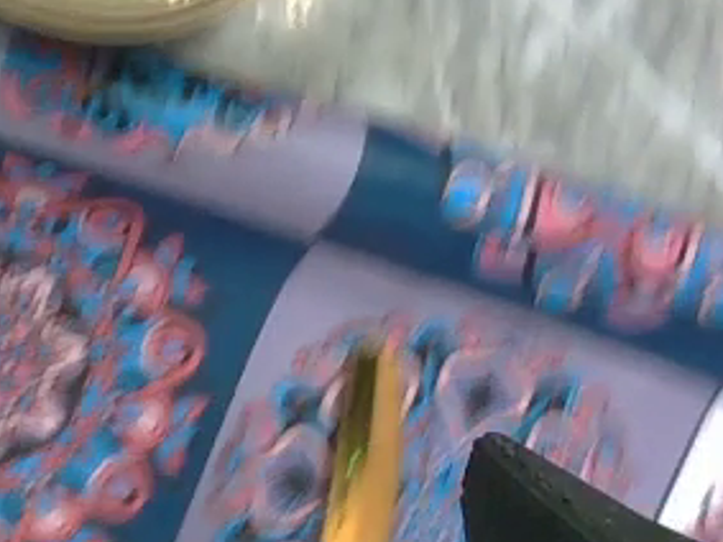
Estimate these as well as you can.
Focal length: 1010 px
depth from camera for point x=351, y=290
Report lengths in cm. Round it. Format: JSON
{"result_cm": 24}
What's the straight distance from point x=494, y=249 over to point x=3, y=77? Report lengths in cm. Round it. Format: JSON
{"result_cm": 11}
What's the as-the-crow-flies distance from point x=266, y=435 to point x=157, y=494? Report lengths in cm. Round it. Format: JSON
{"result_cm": 3}
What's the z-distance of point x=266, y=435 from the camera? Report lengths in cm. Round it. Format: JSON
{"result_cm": 24}
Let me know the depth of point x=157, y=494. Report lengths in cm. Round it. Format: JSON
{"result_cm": 23}
